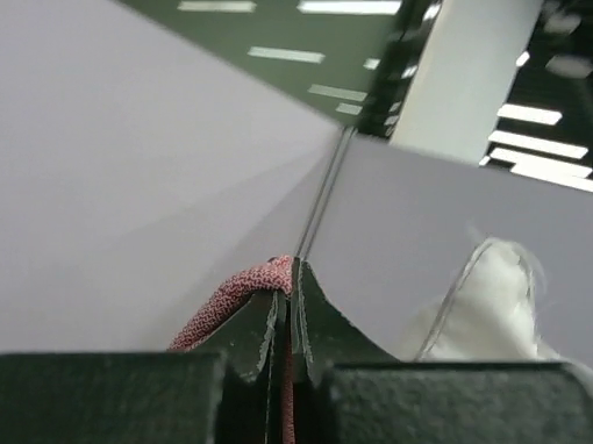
Is the distance from the camera to the spot at (569, 91) smaller than the distance from the camera to the spot at (342, 244)? (yes/no)
no
Depth check: is the spot at (223, 119) in front of the spot at (269, 248) from the camera's point of view? (yes/no)
yes
Check which of the spot at (547, 130) and the spot at (323, 276) is farther from the camera.
the spot at (547, 130)
How far off is the spot at (270, 158) from whoever took this picture, in centimeters?
99.9 centimeters
